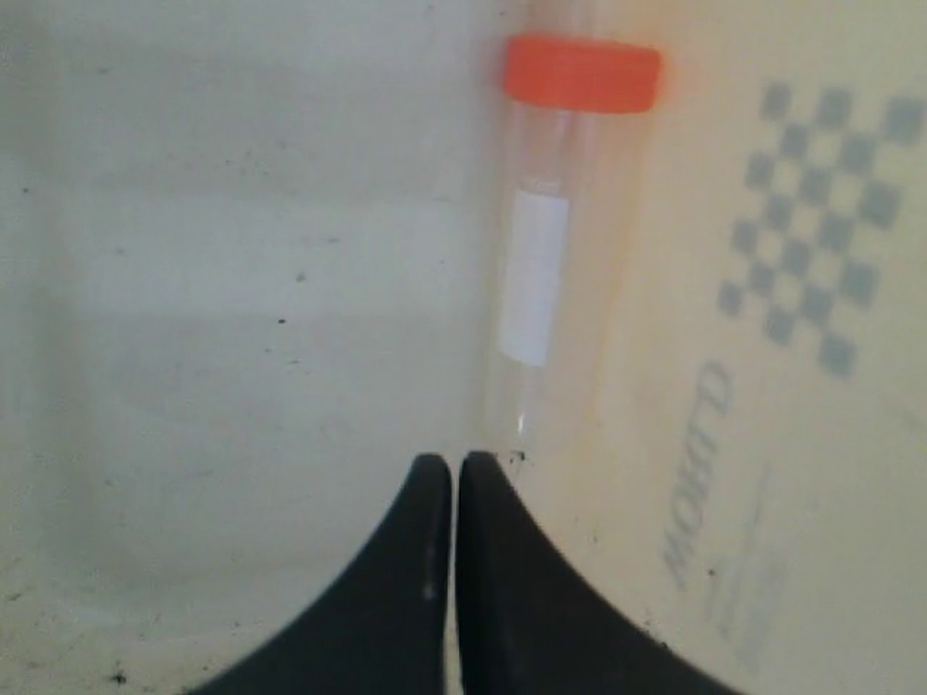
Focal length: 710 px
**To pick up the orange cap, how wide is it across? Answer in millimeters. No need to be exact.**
15

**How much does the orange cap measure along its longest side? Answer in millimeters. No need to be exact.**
33

